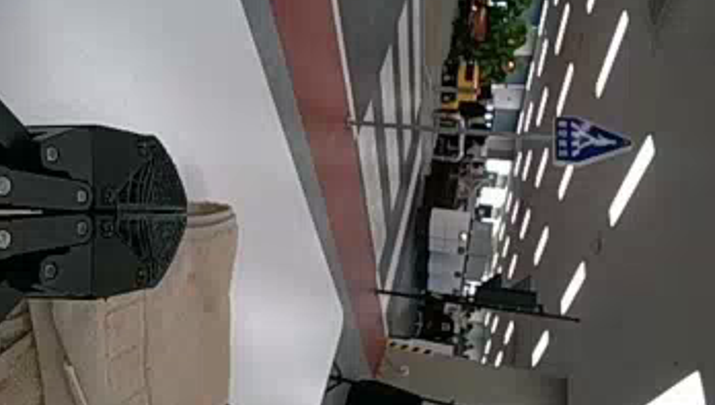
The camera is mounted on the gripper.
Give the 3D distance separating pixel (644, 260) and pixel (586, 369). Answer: approx. 4.7 feet
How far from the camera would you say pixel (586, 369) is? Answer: approx. 15.5 feet
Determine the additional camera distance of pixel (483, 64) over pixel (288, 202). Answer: approx. 31.1 feet
